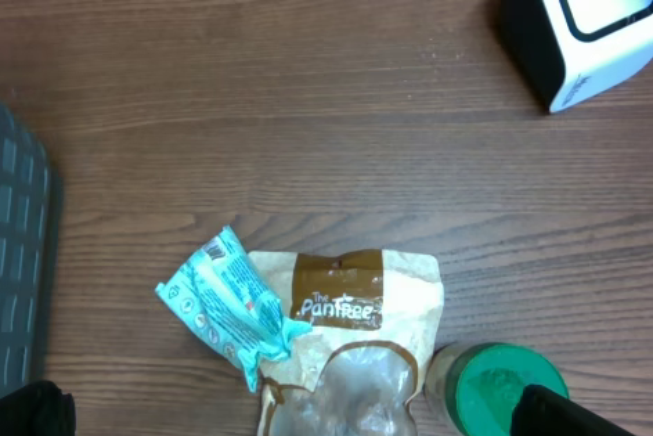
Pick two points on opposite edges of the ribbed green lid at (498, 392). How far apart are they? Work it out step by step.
Actual size: about 6.4 cm
Edges: (462, 432), (535, 353)
Size in pixels = sqrt((535 - 462)^2 + (432 - 353)^2) = 108 px
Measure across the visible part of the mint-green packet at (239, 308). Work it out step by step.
Actual size: about 6.0 cm
Edges: (203, 340), (266, 285)
Size in pixels = sqrt((266 - 203)^2 + (340 - 285)^2) = 84 px
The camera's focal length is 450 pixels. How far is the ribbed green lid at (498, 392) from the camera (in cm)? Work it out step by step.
Depth = focal length * actual size / size in pixels = 450 * 6.4 / 108 = 26.7 cm
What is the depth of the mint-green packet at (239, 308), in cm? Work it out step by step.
Depth = focal length * actual size / size in pixels = 450 * 6.0 / 84 = 32.1 cm
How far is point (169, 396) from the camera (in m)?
0.36
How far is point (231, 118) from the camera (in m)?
0.41
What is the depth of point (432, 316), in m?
0.33
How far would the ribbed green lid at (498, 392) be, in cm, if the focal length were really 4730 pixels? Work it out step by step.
Depth = focal length * actual size / size in pixels = 4730 * 6.4 / 108 = 280.3 cm
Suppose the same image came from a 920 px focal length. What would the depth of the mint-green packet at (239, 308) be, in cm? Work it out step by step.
Depth = focal length * actual size / size in pixels = 920 * 6.0 / 84 = 65.7 cm
